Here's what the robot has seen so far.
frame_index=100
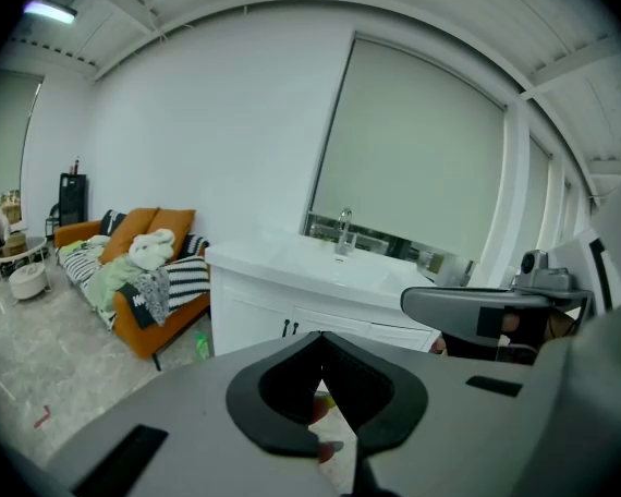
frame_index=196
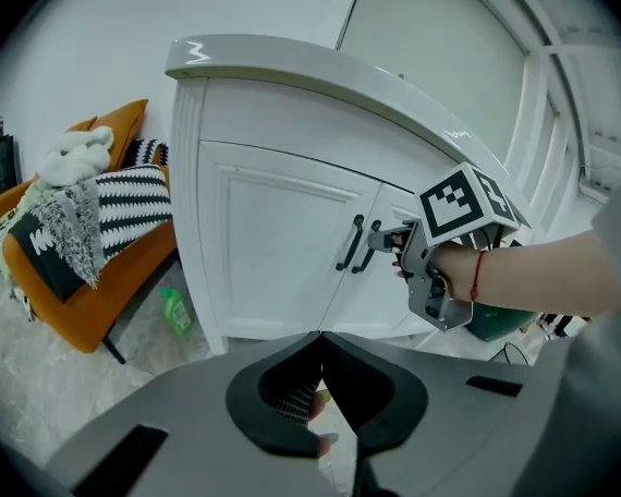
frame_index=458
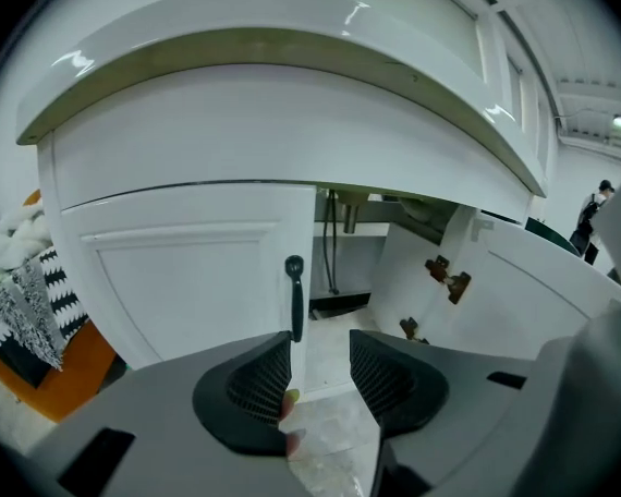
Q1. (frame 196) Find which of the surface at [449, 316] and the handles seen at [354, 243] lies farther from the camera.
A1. the handles seen at [354, 243]

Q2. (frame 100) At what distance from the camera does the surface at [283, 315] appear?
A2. roughly 23 inches

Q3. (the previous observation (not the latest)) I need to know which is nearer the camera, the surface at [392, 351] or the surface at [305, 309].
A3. the surface at [392, 351]

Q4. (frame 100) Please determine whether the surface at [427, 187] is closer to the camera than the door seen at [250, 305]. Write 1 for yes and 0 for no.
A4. 0

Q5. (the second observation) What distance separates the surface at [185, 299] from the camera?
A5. roughly 21 inches

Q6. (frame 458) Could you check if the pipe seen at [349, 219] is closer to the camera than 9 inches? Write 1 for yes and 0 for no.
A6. 0

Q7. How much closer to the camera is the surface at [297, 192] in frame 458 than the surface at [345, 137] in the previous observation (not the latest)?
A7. 3 inches

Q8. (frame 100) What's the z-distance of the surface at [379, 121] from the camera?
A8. roughly 37 inches

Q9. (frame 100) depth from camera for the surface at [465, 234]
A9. roughly 40 inches

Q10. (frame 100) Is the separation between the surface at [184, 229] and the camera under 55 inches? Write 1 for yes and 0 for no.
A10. 1

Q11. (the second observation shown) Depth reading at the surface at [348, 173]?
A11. roughly 9 inches

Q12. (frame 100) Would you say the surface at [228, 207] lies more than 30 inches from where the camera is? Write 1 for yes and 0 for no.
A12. 1

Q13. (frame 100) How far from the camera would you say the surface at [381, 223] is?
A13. roughly 43 inches

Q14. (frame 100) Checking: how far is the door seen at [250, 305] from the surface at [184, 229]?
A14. roughly 31 inches

